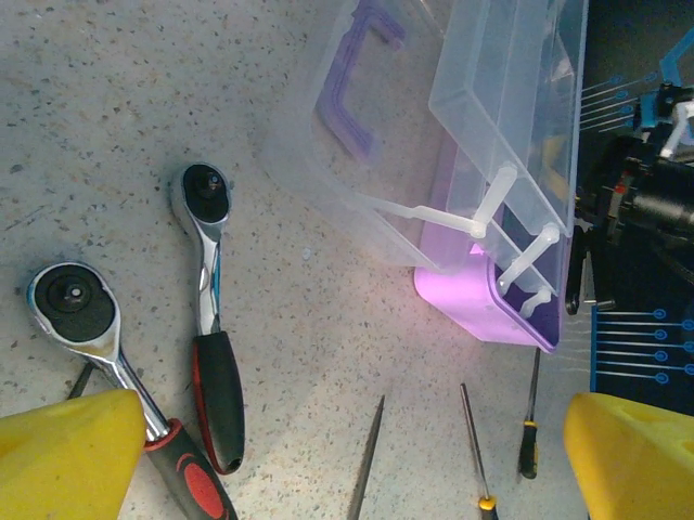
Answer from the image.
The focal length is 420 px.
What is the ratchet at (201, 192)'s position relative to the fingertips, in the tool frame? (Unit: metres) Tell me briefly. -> Move 0.072 m left, 0.011 m up and 0.123 m forward.
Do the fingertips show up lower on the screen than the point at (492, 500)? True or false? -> False.
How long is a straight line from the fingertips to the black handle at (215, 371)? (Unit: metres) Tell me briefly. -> My estimate: 0.124 m.
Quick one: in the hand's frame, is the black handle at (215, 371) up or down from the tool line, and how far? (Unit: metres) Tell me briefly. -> You'd move 0.064 m down.
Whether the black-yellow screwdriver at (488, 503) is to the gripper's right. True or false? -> True
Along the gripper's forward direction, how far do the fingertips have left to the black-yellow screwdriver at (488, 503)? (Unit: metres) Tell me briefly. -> Approximately 0.183 m.
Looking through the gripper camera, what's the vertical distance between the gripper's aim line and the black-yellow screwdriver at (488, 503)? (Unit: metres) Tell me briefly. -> A correction of 0.314 m down.
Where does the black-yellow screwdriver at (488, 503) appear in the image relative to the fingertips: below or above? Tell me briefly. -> In the image, the black-yellow screwdriver at (488, 503) is below the fingertips.
